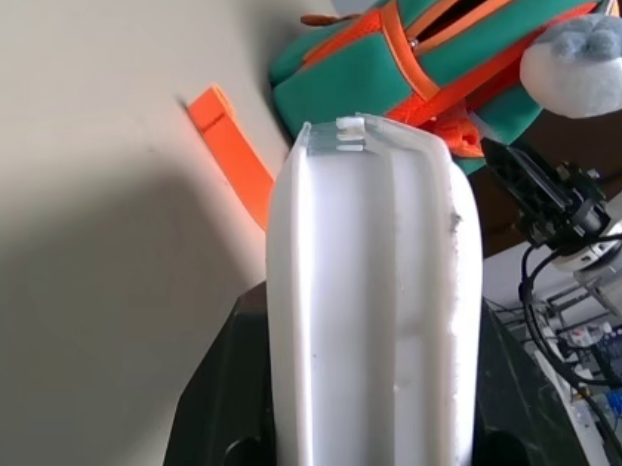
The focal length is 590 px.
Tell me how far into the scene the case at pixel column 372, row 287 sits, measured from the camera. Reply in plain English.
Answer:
The camera is 7.8 cm from the case at pixel column 372, row 287.
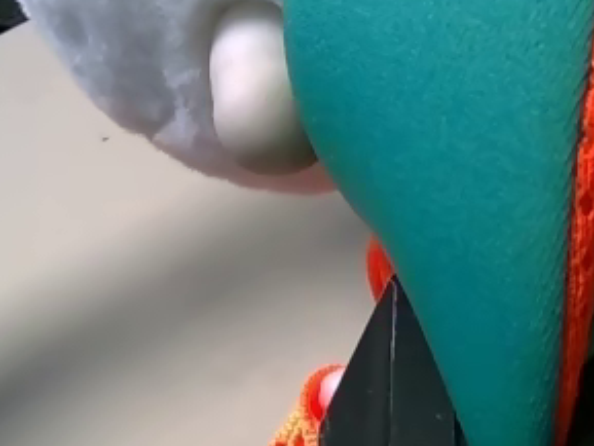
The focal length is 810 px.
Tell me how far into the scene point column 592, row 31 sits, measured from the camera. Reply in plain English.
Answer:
The camera is 6.1 cm from point column 592, row 31.
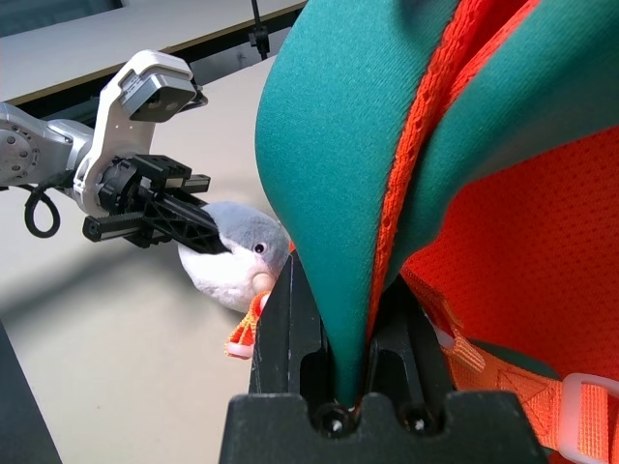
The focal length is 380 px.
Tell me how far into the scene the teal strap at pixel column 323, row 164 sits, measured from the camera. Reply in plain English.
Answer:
The camera is 8.0 cm from the teal strap at pixel column 323, row 164.
